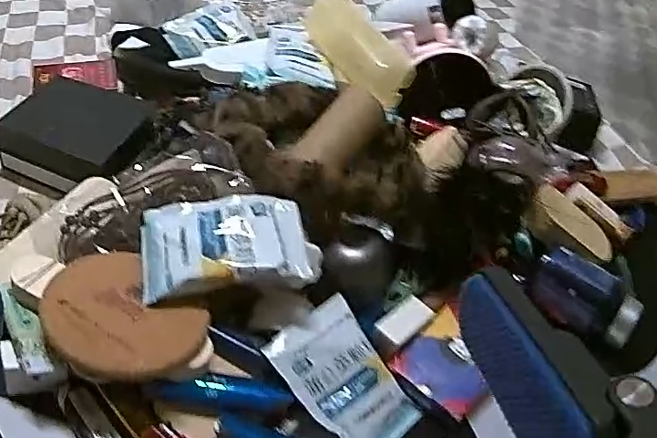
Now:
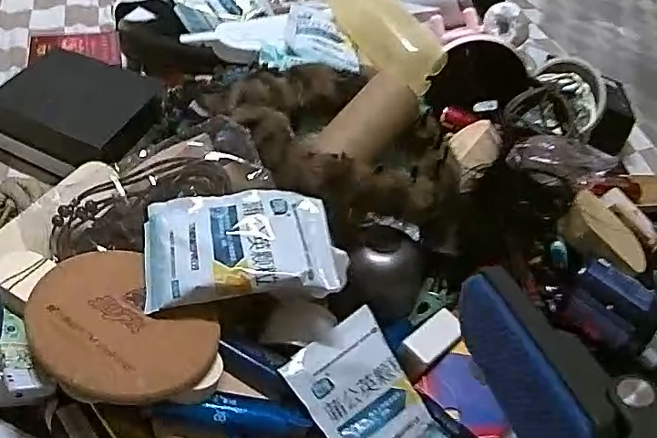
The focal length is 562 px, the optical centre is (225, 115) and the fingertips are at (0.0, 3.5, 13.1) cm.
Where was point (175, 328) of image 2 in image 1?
[171, 316]
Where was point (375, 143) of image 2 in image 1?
[346, 151]
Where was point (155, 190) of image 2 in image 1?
[150, 199]
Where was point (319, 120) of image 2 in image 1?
[294, 133]
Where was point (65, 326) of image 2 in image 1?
[74, 316]
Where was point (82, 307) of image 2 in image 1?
[89, 300]
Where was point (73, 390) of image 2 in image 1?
[83, 370]
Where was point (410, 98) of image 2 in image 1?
[377, 109]
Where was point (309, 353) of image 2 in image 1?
[288, 336]
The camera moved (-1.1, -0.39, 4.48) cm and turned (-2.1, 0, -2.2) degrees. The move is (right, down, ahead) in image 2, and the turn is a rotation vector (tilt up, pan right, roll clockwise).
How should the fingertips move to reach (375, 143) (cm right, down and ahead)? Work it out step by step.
Same point in image 1: (346, 151)
Lens distortion: too large to triangulate
Depth by eye ≈ 34.6 cm
Right of the camera ≈ 9.5 cm
Down from the camera ≈ 1.8 cm
From the fingertips = (right, down, depth) - fingertips = (9.5, 1.8, 34.6) - (0.0, 3.5, 13.1) = (9.5, -1.7, 21.5) cm
Between the fingers? no
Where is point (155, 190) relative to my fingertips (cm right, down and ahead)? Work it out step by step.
Same point in image 1: (150, 199)
Lens distortion: small
With the camera's turn undone = (150, 199) rotated by (2.1, 0, 2.2) degrees = (148, 175)
Parallax in y = 175 - 190 = -15 px
Pixels from centre = 175 - 115 = 60 px
Depth = (focal length · move down - pixels from centre · move ahead) / parallax = (562 · (-0.39) - 60 · 4.48) / (-15) = (-219.18 - 268.8) / (-15) = -487.98 / (-15) = 32.5 cm
Right of the camera = (x - centre x) · depth / focal length = (155 - 225) · 32.5 / 562 = -4.0 cm
Down from the camera = (y - centre y) · depth / focal length = (190 - 115) · 32.5 / 562 = 4.3 cm
From the fingertips = (right, down, depth) - fingertips = (-4.0, 4.3, 32.5) - (0.0, 3.5, 13.1) = (-4.0, 0.8, 19.4) cm
Between the fingers? no
